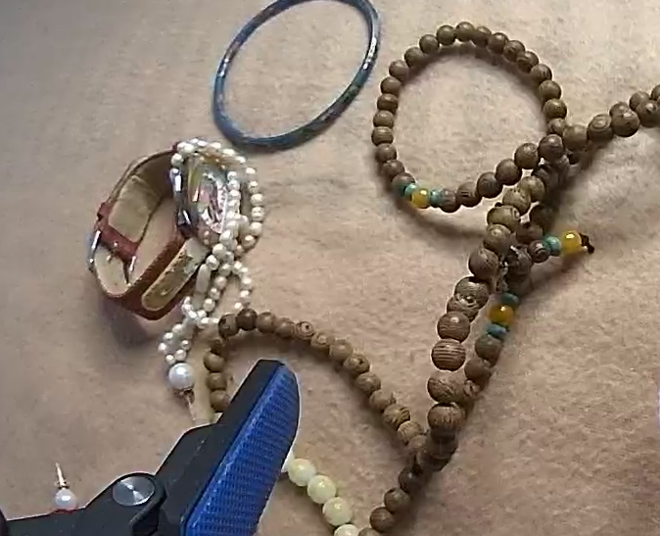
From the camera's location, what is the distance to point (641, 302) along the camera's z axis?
5.19 inches

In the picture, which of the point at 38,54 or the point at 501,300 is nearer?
the point at 501,300

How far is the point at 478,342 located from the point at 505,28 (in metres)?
0.102

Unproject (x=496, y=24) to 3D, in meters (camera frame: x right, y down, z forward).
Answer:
(0.052, -0.079, 0.178)

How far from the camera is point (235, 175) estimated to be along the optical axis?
7.99 inches

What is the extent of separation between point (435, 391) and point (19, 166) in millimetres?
259

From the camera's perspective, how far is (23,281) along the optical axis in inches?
10.13

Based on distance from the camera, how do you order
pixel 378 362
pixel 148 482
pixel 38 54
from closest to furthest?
pixel 148 482
pixel 378 362
pixel 38 54

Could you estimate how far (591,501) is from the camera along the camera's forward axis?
12.5 centimetres

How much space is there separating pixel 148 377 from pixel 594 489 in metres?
0.145

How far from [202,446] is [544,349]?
87 mm

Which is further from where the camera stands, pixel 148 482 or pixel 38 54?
pixel 38 54

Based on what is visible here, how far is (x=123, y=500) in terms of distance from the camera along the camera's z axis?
0.265 feet

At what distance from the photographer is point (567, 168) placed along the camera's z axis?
14.9cm

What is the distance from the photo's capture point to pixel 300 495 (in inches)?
6.39

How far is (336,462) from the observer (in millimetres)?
160

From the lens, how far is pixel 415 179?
0.174 meters

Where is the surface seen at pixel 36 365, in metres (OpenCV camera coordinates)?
(-0.128, 0.043, 0.235)

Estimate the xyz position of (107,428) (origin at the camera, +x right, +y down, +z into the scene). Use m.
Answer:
(-0.083, 0.058, 0.204)

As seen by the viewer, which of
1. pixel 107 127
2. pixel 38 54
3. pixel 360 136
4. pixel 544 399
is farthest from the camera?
pixel 38 54

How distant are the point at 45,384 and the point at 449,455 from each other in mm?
172

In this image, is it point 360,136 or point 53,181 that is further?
point 53,181

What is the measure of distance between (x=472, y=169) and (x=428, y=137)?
0.019 meters
